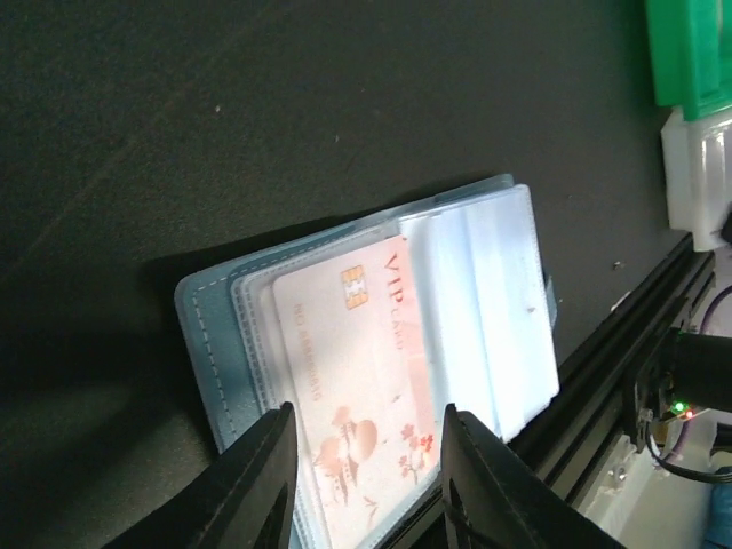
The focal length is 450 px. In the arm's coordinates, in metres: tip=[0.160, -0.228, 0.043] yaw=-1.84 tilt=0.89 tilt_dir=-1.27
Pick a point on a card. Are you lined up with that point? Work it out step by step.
Card: pixel (347, 308)
Where the gripper would land if it went straight down: (297, 407)
Offset right in the picture ≈ 0.016 m
Offset up in the picture ≈ 0.024 m
Picture right, in the arm's axes = (cos(yaw), sin(yaw)) = (cos(-1.84), sin(-1.84)) = (-0.266, -0.964)
Picture up, in the arm's axes = (-sin(yaw), cos(yaw)) = (0.964, -0.266)
Move = offset right × picture right + offset up × picture up = 0.016 × (-0.266, -0.964) + 0.024 × (0.964, -0.266) = (0.019, -0.022) m
Goal = tip + move = (0.160, -0.228) + (0.019, -0.022) = (0.179, -0.250) m
Distance to move = √(0.019² + (-0.022)²) = 0.029 m
Lined up (within 0.02 m)? 0.029 ≥ 0.02, so no
